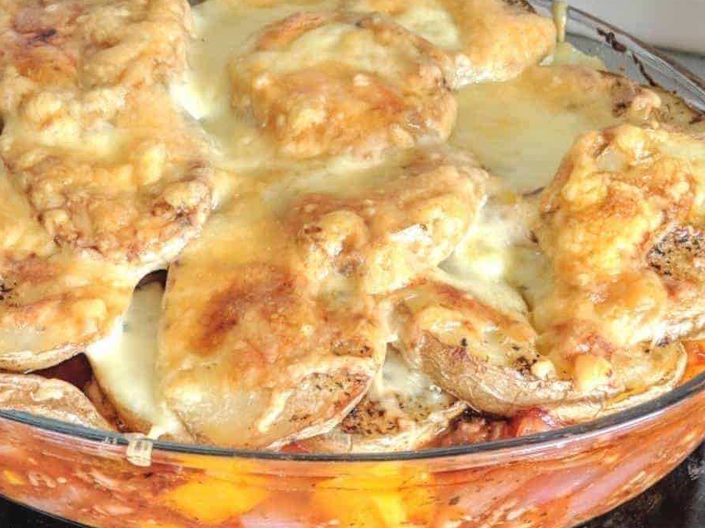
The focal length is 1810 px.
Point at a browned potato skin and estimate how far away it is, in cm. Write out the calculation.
Pixel: (518, 363)
Endpoints: (391, 324), (668, 389)
Span in pixels = √((668 − 391)² + (389 − 324)²) = 285 px
Actual span ≈ 7.4 cm
Depth = focal length × actual span ÷ span in pixels = 1810 × 7.4 ÷ 285 = 47.0 cm
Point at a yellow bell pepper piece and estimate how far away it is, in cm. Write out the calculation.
Pixel: (212, 499)
Endpoints: (162, 500), (267, 497)
Span in pixels = √((267 − 162)² + (500 − 497)²) = 105 px
Actual span ≈ 2.7 cm
Depth = focal length × actual span ÷ span in pixels = 1810 × 2.7 ÷ 105 = 46.5 cm
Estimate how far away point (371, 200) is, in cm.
49.4
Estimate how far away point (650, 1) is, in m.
0.673
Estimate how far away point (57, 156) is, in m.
0.512
